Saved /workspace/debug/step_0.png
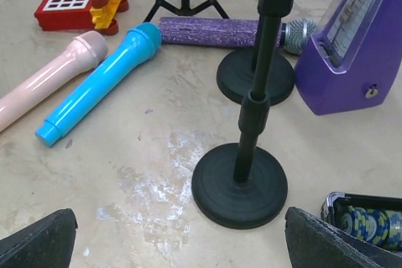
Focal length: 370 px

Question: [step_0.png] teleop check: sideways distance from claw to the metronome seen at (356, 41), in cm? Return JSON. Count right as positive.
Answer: {"right_cm": 20}

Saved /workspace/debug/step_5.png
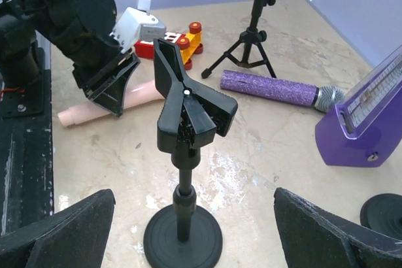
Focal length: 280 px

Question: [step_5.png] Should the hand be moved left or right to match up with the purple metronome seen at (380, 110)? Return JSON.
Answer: {"value": "right"}

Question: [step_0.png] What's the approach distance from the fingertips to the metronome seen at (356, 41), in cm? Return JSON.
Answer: {"value_cm": 31}

